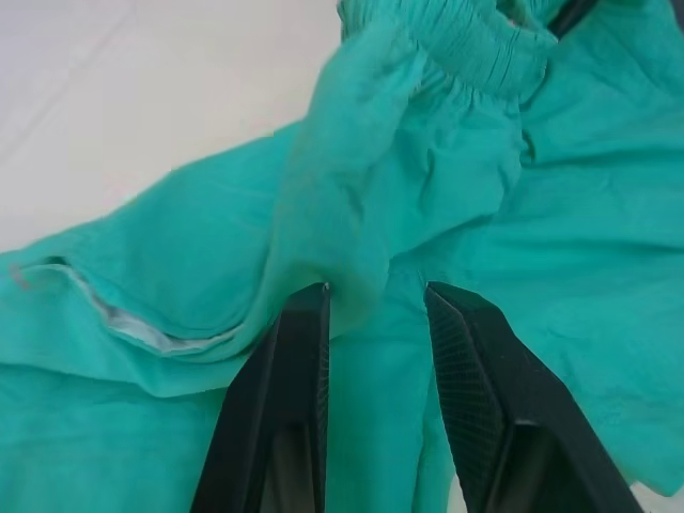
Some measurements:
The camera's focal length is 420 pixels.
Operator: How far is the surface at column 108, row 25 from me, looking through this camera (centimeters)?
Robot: Maybe 28.0 cm.
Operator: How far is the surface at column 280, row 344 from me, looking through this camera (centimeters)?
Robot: Maybe 7.1 cm.
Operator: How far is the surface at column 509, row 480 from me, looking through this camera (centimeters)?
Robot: Maybe 6.3 cm.
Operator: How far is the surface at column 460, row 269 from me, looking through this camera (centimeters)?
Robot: Maybe 15.4 cm.
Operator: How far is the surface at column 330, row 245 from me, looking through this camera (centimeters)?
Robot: Maybe 9.4 cm.
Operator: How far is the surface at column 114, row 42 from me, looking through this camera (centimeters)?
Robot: Maybe 27.3 cm.
